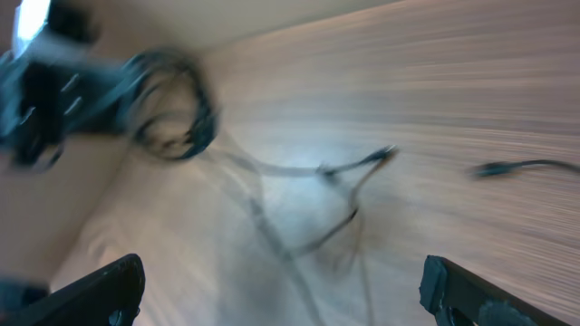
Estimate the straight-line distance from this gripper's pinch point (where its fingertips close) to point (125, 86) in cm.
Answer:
22.8

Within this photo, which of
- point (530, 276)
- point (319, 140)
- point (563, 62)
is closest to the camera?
point (530, 276)

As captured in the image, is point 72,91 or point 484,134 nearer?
point 72,91

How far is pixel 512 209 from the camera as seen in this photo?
262mm

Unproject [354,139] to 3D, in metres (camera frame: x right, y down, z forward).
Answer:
(0.092, -0.032, 0.400)

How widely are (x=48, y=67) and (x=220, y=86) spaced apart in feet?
1.552

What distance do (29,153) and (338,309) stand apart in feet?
1.095

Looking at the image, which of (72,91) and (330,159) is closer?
(72,91)

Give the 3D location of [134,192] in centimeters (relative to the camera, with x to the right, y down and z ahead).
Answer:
(-37.1, 7.3, 71.1)

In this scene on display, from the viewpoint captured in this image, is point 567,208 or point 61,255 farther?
point 61,255

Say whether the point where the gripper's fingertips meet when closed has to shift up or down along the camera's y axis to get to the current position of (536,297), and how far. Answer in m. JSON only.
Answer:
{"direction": "down", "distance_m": 0.071}

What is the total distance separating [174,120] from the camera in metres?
0.759

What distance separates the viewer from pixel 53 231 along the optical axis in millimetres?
759

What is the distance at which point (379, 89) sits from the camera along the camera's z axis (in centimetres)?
41.5

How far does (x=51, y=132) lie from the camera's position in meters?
0.256

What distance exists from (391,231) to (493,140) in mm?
138

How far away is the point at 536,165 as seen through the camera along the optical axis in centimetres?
26.6

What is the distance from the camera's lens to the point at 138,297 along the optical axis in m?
0.092

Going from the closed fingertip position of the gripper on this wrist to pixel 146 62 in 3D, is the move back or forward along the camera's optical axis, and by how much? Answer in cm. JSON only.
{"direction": "forward", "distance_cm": 15.7}

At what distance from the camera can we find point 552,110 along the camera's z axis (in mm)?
279

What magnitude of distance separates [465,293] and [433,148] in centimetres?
28.6

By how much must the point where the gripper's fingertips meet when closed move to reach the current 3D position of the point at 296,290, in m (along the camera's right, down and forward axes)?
(0.012, 0.117, 0.253)

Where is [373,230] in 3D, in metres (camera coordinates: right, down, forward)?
(0.097, 0.076, 0.328)

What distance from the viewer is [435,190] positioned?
0.308m

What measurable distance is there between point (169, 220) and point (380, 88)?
17.69 inches

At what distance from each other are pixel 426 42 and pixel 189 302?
20.03 inches

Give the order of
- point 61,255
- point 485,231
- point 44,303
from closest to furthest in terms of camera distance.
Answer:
1. point 44,303
2. point 485,231
3. point 61,255
